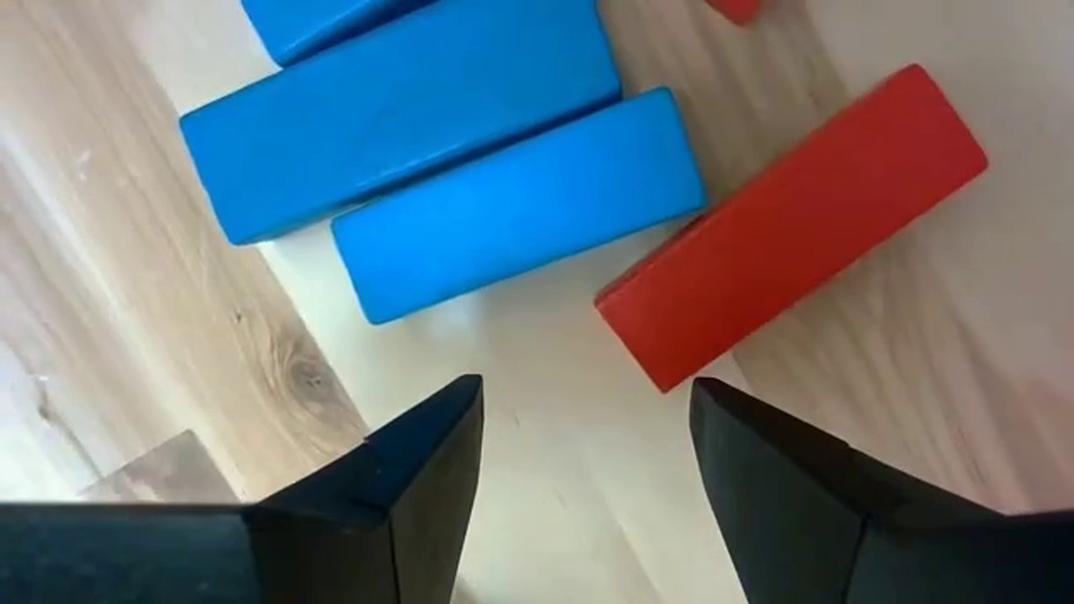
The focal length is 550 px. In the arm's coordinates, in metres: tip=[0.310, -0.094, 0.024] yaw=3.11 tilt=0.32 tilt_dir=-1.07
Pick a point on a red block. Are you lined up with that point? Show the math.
Red block: pixel (789, 227)
Spot straight below the gripper: (598, 381)
Offset right in the picture ≈ 0.037 m
Offset up in the picture ≈ 0.034 m
Picture right, in the arm's axes = (cos(yaw), sin(yaw)) = (cos(3.11), sin(3.11)) = (-1.000, 0.032)
Picture up, in the arm's axes = (-sin(yaw), cos(yaw)) = (-0.032, -1.000)
Move = offset right × picture right + offset up × picture up = 0.037 × (-1.000, 0.032) + 0.034 × (-0.032, -1.000) = (-0.038, -0.033) m
New position = tip + move = (0.310, -0.094) + (-0.038, -0.033) = (0.272, -0.127) m
Length of the move = √((-0.038)² + (-0.033)²) = 0.050 m
Lined up (within 0.02 m)? 0.050 ≥ 0.02, so no
